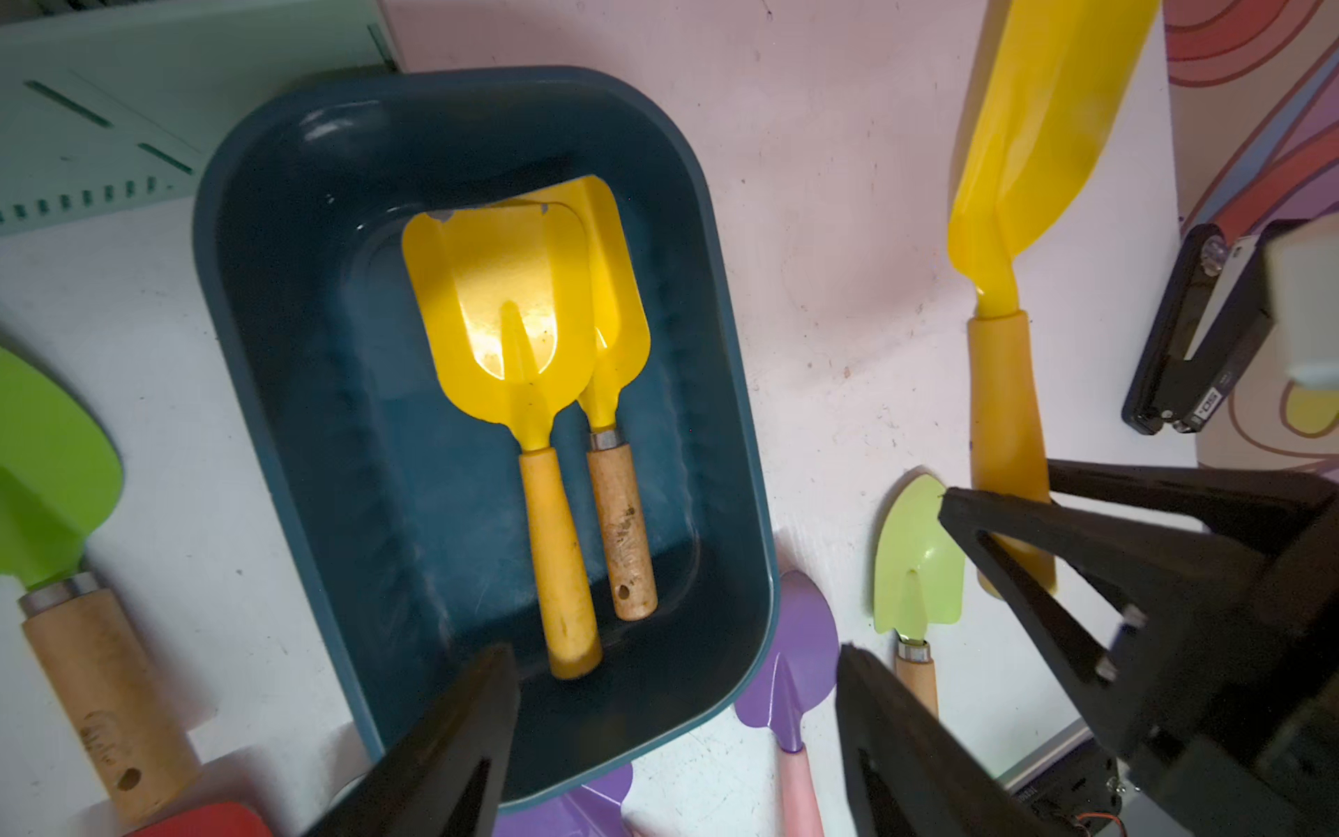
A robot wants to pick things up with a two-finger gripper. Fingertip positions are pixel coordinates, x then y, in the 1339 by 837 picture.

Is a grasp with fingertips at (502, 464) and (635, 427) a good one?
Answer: Yes

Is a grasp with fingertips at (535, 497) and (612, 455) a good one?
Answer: No

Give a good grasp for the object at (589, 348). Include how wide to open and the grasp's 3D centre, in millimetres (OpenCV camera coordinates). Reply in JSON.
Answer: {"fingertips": [[493, 465], [640, 407]], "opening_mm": 75, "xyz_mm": [-50, 11, 229]}

